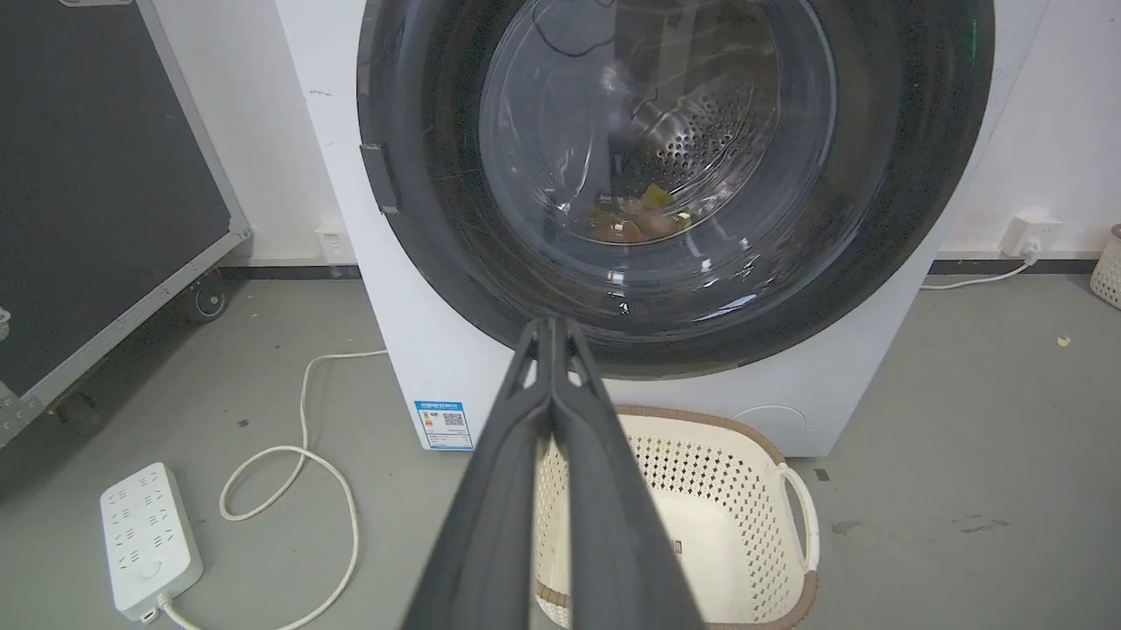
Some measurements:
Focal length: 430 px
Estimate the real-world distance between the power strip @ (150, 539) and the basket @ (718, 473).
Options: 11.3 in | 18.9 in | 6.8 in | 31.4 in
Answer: 31.4 in
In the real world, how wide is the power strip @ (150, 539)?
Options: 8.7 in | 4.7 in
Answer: 4.7 in
